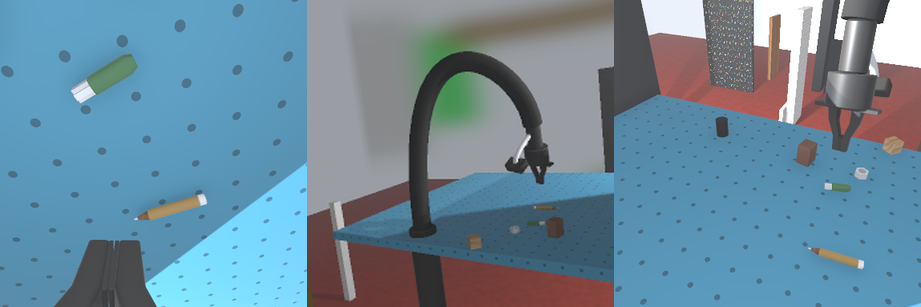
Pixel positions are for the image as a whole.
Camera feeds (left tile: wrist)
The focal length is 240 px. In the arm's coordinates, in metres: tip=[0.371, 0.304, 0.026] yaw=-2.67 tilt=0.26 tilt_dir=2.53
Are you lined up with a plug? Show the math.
Plug: at (105, 77)
Going straight down, the gripper lands at: (109, 126)
Error right in the image ≈ -0.001 m
Error up in the image ≈ 0.047 m
Image right, in the arm's axes = (cos(yaw), sin(yaw)) = (cos(-2.67), sin(-2.67)) = (-0.891, -0.454)
Image up, in the arm's axes = (-sin(yaw), cos(yaw)) = (0.454, -0.891)
Move = error right * image right + error up * image up = -0.001 * (-0.891, -0.454) + 0.047 * (0.454, -0.891) = (0.022, -0.041) m
Goal = tip + move = (0.371, 0.304) + (0.022, -0.041) = (0.393, 0.263) m
Distance to move = sqrt(0.022^2 + (-0.041)^2) = 0.047 m
Lined up (within 0.02 m)? 0.047 >= 0.02, so no
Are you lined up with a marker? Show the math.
Marker: at (173, 208)
Going straight down, the gripper lands at: (109, 126)
Error right in the image ≈ 0.067 m
Error up in the image ≈ -0.100 m
Image right, in the arm's axes = (cos(yaw), sin(yaw)) = (cos(-2.67), sin(-2.67)) = (-0.891, -0.454)
Image up, in the arm's axes = (-sin(yaw), cos(yaw)) = (0.454, -0.891)
Move = error right * image right + error up * image up = 0.067 * (-0.891, -0.454) + (-0.100) * (0.454, -0.891) = (-0.105, 0.059) m
Goal = tip + move = (0.371, 0.304) + (-0.105, 0.059) = (0.266, 0.363) m
Distance to move = sqrt((-0.105)^2 + 0.059^2) = 0.120 m
Lined up (within 0.02 m)? 0.120 >= 0.02, so no
